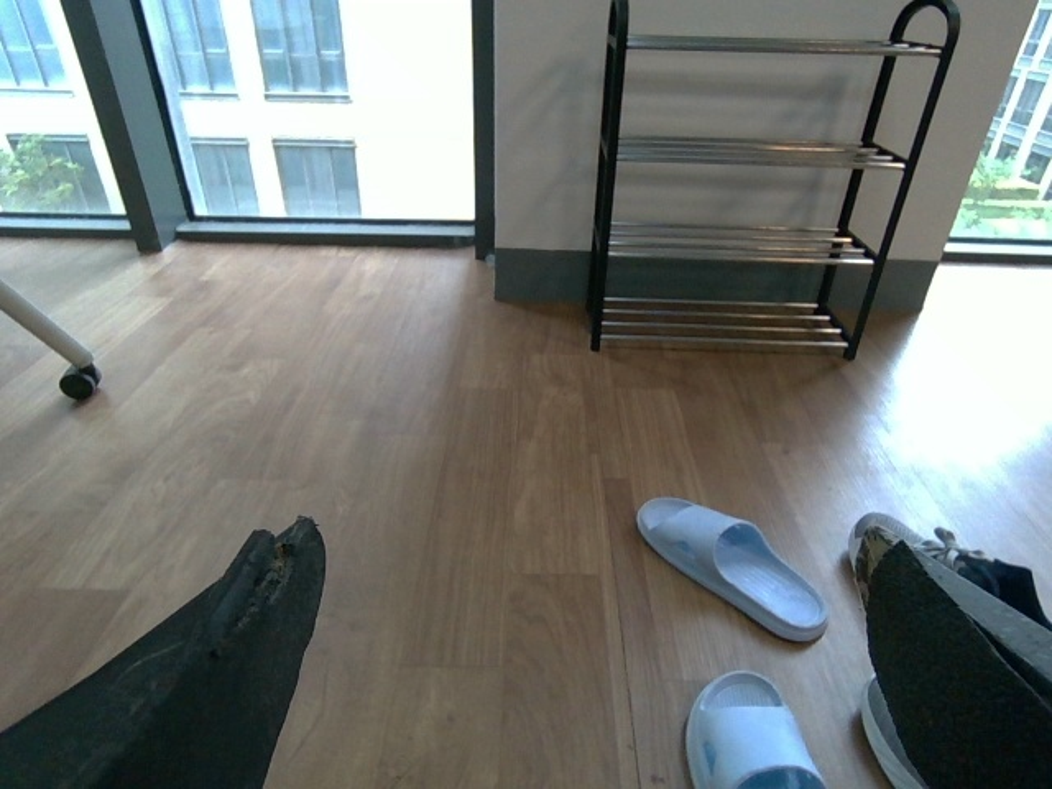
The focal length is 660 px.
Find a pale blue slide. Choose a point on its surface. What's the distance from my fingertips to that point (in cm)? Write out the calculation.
Where the fingertips would meet: at (583, 542), depth ≈ 10.2 cm
Pale blue slide: at (717, 549), depth ≈ 74.2 cm
Ahead = object depth - fingertip depth = 74.2 - 10.2 = 64.0 cm
Right of the fingertips ≈ 20.9 cm
Down from the fingertips ≈ 14.4 cm
Total distance = √(ahead² + right² + down²) = √(64.0² + 20.9² + 14.4²) = 68.8 cm
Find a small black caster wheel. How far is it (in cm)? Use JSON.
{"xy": [78, 385], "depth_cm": 109.7}
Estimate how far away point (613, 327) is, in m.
1.310
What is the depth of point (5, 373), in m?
1.158
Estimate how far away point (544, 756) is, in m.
0.587
